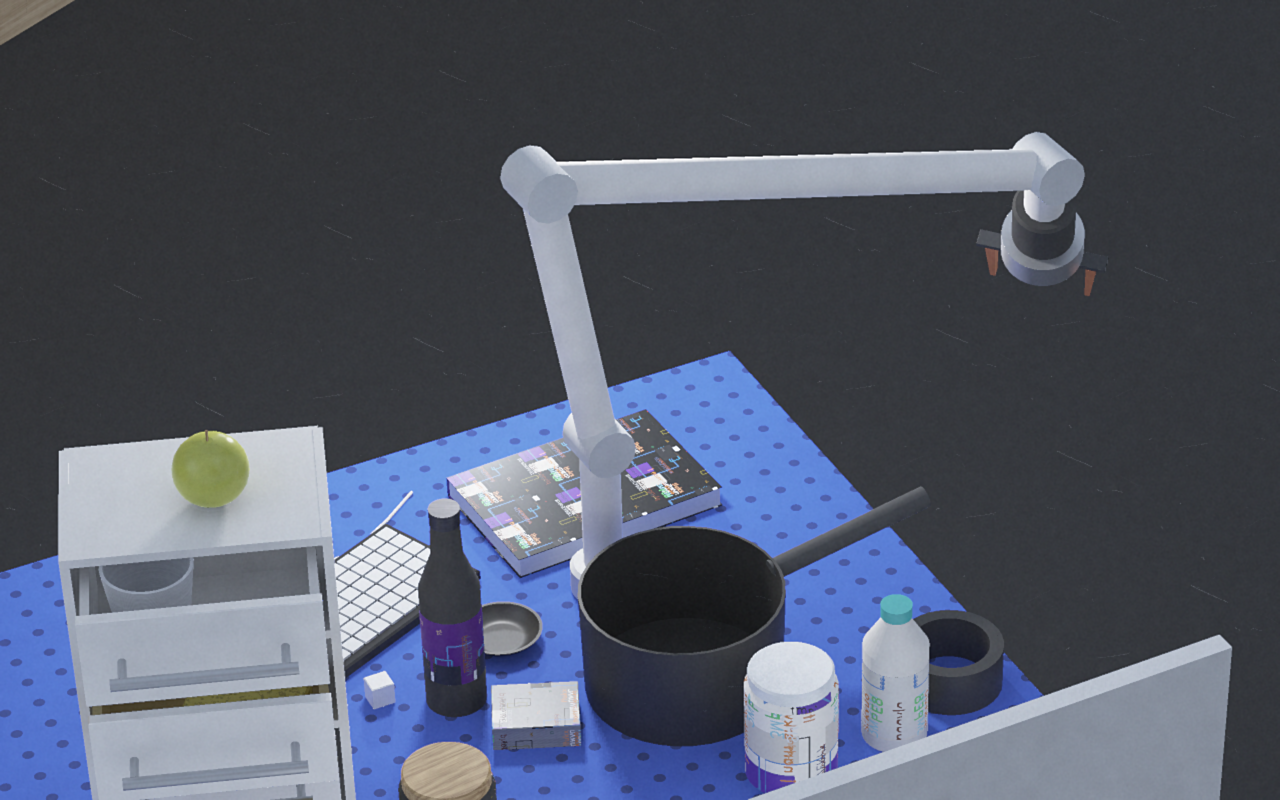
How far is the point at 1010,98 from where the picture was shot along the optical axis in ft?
19.798

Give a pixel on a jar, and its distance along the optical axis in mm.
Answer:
(790,715), 3550 mm

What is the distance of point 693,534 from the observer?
377.7cm

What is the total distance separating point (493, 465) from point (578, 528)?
0.469 ft

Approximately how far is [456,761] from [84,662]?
15.23 inches

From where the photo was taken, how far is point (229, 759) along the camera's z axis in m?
3.303

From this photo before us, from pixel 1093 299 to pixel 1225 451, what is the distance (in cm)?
40.3

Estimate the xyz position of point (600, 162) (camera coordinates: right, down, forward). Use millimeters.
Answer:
(-37, -221, 3588)

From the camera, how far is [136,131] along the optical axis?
6.020 metres

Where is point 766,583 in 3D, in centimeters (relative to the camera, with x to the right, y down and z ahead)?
(12.3, 17.9, 375.3)

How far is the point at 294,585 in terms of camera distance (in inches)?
133.39

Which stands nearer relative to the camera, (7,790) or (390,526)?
(7,790)

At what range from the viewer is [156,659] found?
3242mm

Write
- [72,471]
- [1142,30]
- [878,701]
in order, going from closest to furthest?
[72,471] < [878,701] < [1142,30]

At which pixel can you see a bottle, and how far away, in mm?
(451, 619), 3656 mm

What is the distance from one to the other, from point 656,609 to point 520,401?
1.603 m

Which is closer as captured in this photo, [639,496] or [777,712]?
[777,712]

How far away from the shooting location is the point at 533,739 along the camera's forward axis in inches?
144.84

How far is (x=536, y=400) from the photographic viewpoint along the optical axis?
5.405 meters
